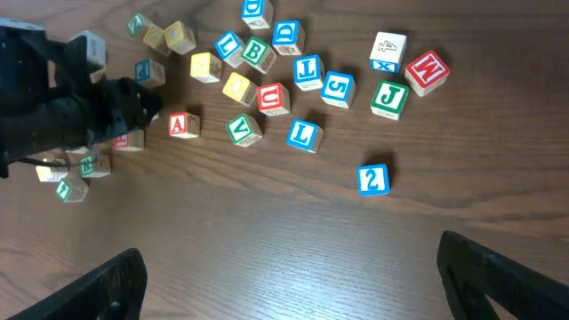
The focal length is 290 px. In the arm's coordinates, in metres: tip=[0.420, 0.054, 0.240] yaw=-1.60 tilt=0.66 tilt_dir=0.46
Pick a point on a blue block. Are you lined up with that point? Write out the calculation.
Blue block: at (372, 173)
Spot straight below the gripper: (358, 220)
Offset right in the image ≈ 0.019 m
Offset up in the image ≈ 0.049 m
Image right, in the arm's axes = (cos(yaw), sin(yaw)) = (cos(-1.60), sin(-1.60)) = (-0.029, -1.000)
Image up, in the arm's axes = (-sin(yaw), cos(yaw)) = (1.000, -0.029)
Move = offset right · image right + offset up · image up = 0.019 · (-0.029, -1.000) + 0.049 · (1.000, -0.029) = (0.048, -0.020) m
Target = tip + move = (0.420, 0.054) + (0.048, -0.020) = (0.468, 0.034) m
Distance to move = √(0.048² + (-0.020)²) = 0.052 m
Lined up (within 0.02 m)? 0.052 ≥ 0.02, so no
